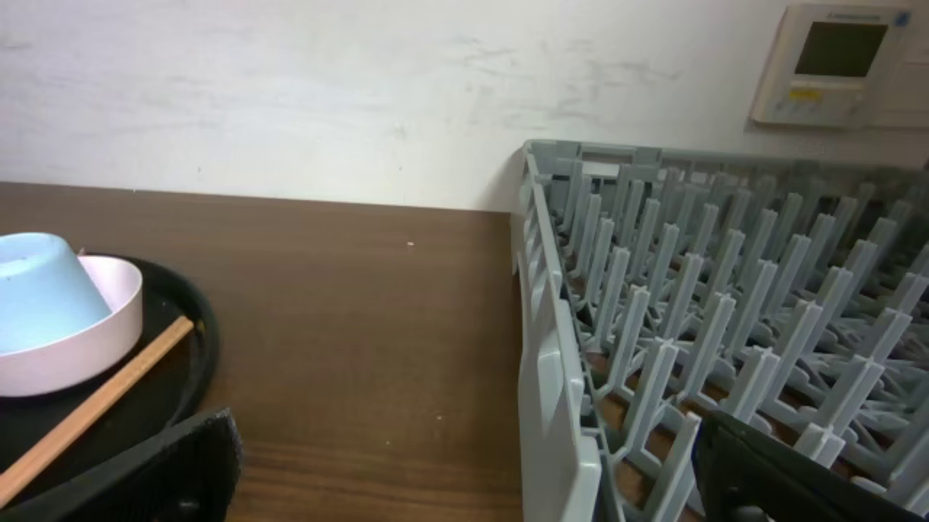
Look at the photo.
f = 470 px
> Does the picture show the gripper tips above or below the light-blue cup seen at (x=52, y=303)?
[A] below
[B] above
[A] below
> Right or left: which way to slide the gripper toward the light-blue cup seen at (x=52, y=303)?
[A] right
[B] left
[B] left
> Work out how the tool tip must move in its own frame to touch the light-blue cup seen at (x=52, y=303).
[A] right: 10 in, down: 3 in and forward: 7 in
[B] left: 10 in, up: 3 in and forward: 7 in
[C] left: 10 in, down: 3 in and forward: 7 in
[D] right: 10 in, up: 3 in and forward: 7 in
[C] left: 10 in, down: 3 in and forward: 7 in
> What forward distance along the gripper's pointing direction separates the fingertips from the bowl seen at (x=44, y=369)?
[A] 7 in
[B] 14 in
[A] 7 in
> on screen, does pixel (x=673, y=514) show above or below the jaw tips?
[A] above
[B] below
[B] below
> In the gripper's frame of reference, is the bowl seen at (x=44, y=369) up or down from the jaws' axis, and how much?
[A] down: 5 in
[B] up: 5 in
[A] down: 5 in
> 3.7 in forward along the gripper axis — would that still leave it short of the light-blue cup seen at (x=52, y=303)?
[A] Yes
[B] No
[A] Yes
